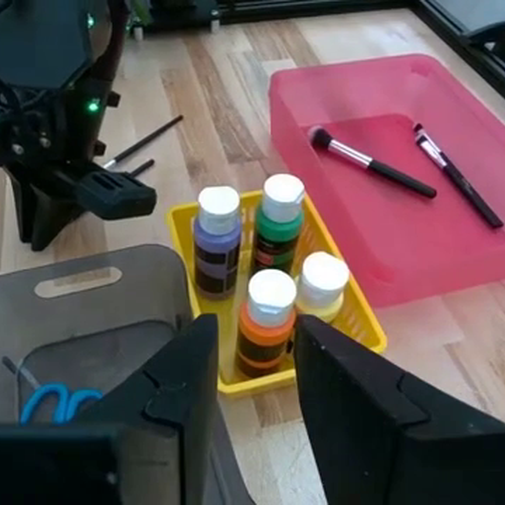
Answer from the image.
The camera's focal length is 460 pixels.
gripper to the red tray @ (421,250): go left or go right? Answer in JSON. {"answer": "right"}
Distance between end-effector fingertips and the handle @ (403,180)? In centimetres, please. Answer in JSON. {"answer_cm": 38.9}
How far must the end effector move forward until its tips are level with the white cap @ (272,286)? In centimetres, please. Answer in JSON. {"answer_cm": 13.8}
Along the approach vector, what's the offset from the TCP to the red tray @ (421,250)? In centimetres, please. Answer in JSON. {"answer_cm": 28.7}
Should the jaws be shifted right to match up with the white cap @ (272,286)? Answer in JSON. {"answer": true}
